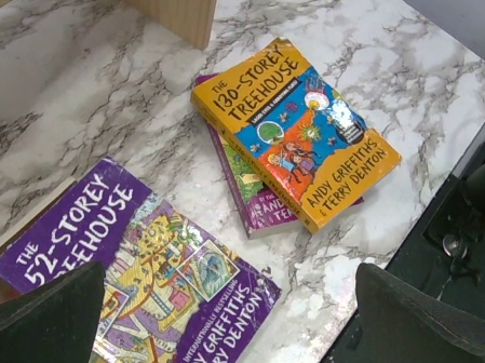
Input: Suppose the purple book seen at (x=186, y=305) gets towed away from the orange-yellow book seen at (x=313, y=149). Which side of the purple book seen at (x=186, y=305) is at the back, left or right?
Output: right
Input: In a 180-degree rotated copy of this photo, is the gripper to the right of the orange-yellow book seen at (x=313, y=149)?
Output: yes
